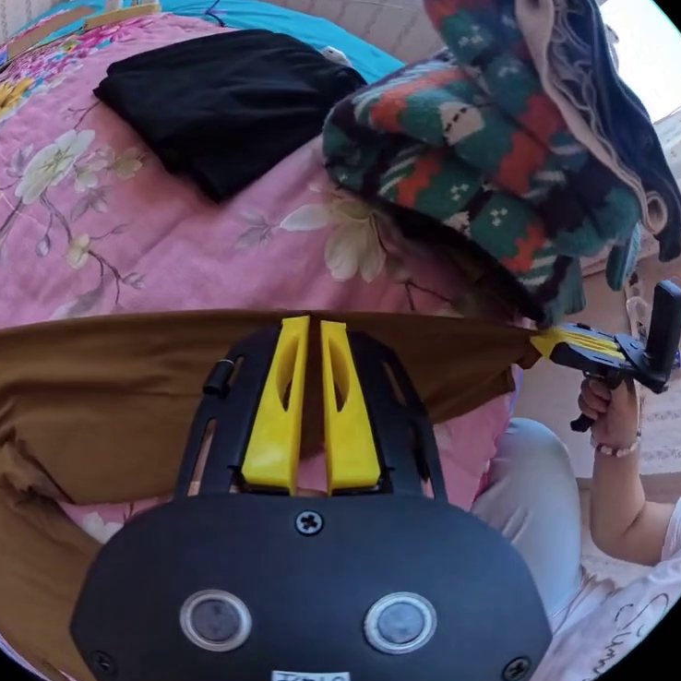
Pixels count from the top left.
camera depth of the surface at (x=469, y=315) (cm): 25
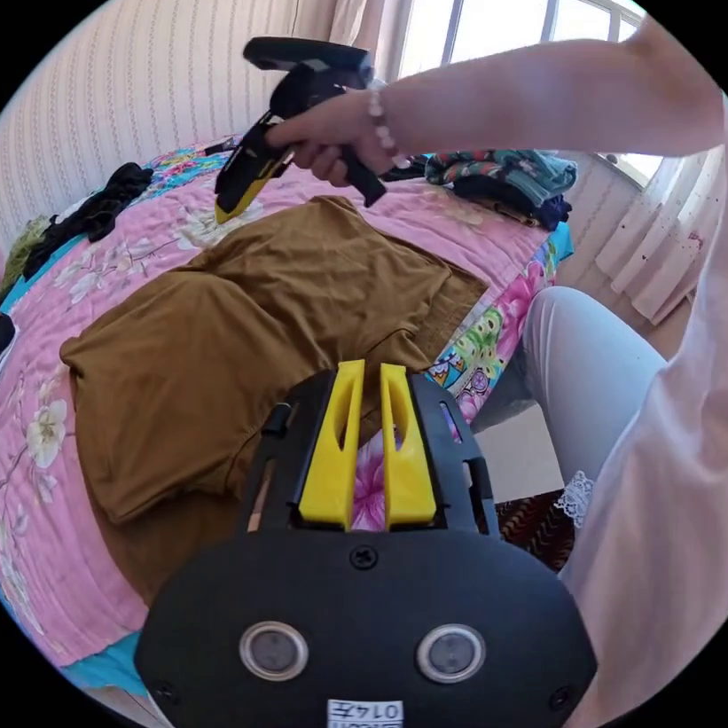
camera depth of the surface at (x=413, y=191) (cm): 47
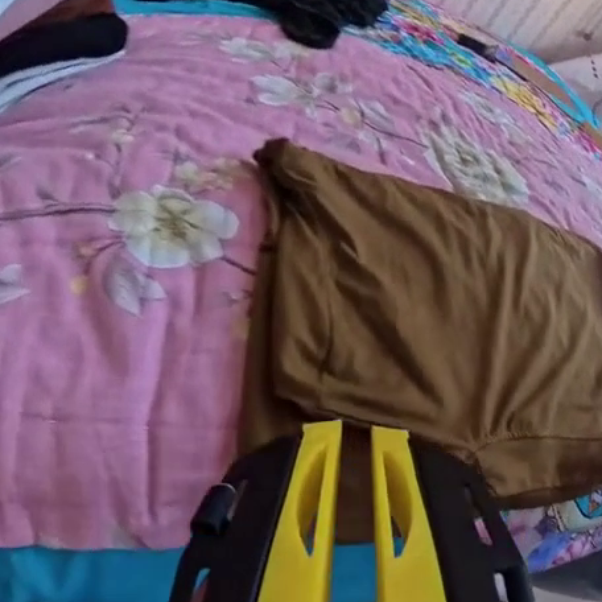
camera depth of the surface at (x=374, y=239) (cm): 30
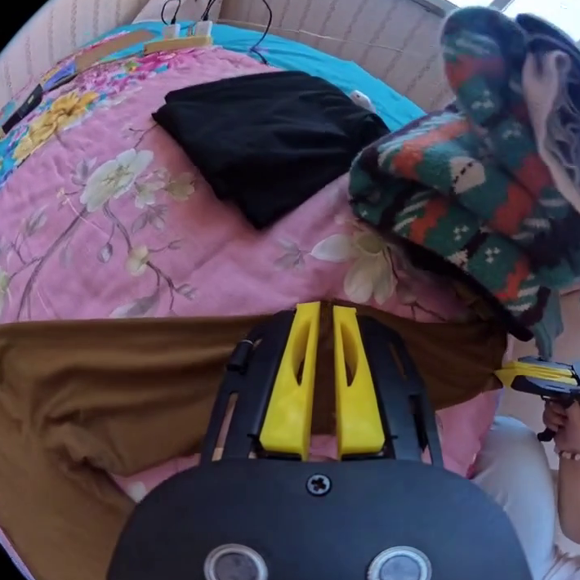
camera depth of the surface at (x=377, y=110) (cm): 32
